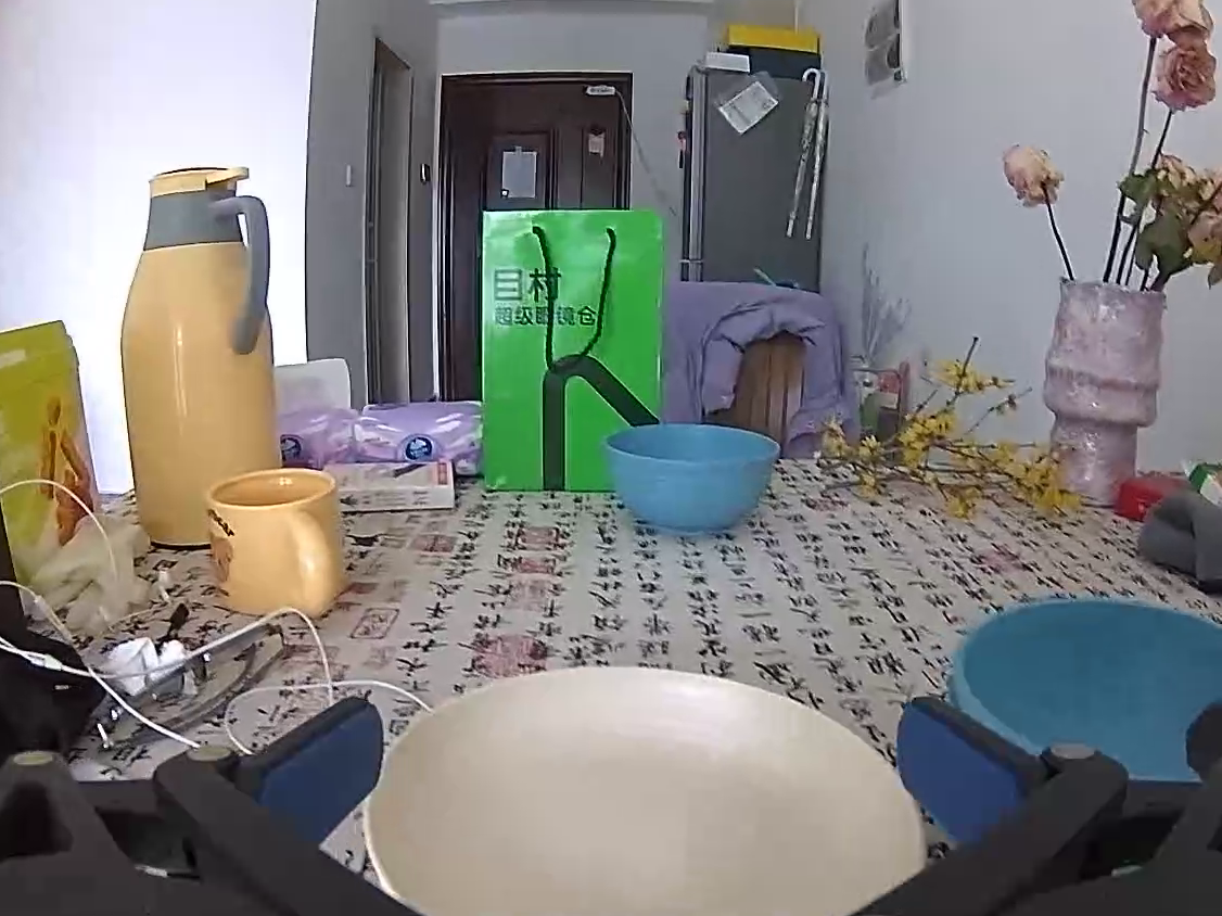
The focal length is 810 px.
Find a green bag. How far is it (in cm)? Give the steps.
Location: (575, 279)
Endpoints: (482, 350), (660, 350)
Size in pixels = 660 − 482 = 178 px
Real size ≈ 16.8 cm
Depth = focal length × real size ÷ size in pixels = 810 × 16.8 ÷ 178 = 76.4 cm
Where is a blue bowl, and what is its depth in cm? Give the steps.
Location: (678, 474)
Endpoints: (612, 478), (768, 478)
Size in pixels = 768 − 612 = 156 px
Real size ≈ 12.4 cm
Depth = focal length × real size ÷ size in pixels = 810 × 12.4 ÷ 156 = 64.4 cm
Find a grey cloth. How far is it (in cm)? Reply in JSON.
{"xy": [1191, 533], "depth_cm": 58.7}
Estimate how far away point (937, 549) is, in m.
0.644
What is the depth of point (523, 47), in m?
4.384
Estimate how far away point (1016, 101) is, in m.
1.525
